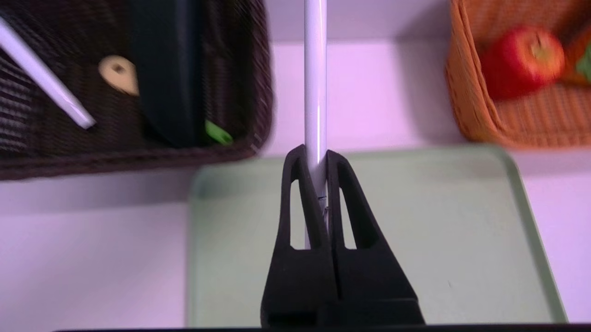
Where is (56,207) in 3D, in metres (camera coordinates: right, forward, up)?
(-0.260, 0.324, -0.048)

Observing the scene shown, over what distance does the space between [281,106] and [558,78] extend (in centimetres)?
38.4

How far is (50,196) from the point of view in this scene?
1.074ft

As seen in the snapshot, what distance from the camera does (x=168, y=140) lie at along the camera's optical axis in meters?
0.314

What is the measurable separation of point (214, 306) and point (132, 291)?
0.086 m

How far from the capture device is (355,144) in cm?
36.9

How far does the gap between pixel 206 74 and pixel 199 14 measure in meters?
0.106

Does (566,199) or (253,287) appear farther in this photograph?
(566,199)

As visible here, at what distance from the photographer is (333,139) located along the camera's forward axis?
369 mm

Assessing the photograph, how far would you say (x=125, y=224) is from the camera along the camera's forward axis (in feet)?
1.057

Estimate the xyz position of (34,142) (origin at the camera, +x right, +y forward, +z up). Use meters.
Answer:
(-0.288, 0.328, 0.024)

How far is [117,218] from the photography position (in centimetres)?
32.3

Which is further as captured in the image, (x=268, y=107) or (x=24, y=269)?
(x=24, y=269)

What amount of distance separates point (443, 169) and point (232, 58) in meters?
0.296

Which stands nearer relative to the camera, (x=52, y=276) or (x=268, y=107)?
(x=268, y=107)

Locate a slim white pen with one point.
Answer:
[315,68]

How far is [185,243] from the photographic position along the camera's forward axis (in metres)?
0.320

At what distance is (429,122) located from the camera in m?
0.386

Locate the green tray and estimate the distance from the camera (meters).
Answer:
[438,230], 0.338 meters
